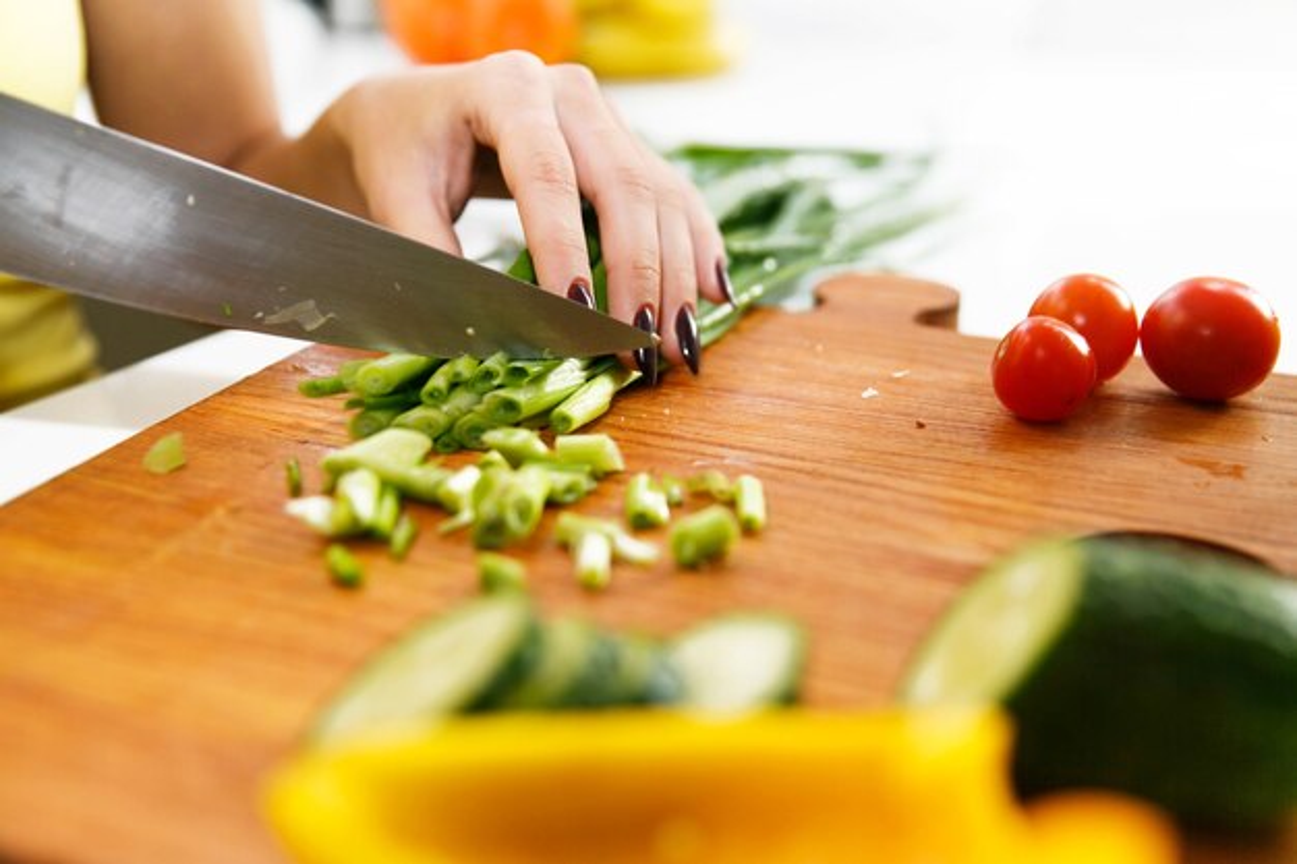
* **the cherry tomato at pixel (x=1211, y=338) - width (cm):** 3.1
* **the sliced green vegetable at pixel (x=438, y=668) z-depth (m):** 0.337
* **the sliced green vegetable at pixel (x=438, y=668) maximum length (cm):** 4.2
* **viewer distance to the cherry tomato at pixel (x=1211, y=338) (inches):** 19.3
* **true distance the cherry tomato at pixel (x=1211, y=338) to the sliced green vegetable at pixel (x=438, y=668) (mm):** 241
